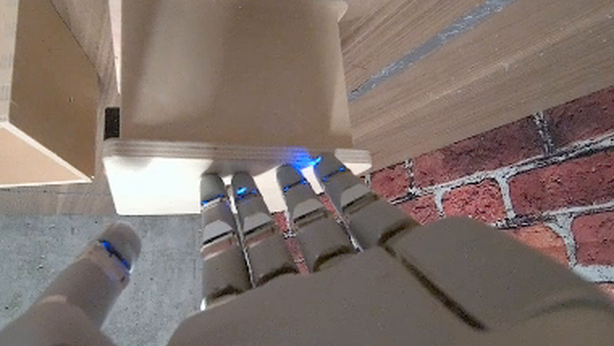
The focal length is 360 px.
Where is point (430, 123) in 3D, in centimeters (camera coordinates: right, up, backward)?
(15.5, 5.7, -49.9)

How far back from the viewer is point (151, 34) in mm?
182

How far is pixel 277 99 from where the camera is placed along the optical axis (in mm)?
202

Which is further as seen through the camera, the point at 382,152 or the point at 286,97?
the point at 382,152

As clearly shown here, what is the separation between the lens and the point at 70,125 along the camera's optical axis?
23.2cm

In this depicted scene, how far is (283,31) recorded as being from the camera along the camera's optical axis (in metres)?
0.219

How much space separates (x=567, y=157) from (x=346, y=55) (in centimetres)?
33.2

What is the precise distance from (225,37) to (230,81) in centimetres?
2.6

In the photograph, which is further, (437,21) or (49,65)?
(437,21)

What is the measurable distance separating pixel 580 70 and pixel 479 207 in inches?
8.28

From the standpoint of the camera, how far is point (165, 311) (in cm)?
92.1

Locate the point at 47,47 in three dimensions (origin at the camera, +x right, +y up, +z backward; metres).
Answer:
(-0.164, 0.073, -0.208)

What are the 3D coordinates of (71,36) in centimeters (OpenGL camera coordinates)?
(-17.1, 9.2, -24.4)

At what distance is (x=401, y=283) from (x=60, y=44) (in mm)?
261

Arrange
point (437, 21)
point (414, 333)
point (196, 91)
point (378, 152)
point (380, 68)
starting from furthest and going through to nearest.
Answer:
point (378, 152), point (380, 68), point (437, 21), point (196, 91), point (414, 333)

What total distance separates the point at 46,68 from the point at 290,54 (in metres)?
0.151

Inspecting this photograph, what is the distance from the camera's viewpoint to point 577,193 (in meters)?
0.478

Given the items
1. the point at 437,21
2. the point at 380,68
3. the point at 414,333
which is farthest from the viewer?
the point at 380,68

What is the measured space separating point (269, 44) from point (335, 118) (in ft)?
0.182

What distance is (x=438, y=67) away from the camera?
1.205 ft

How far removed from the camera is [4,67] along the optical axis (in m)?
0.168

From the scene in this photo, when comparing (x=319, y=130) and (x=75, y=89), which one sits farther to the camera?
(x=75, y=89)

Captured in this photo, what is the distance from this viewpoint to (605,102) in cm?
46.8
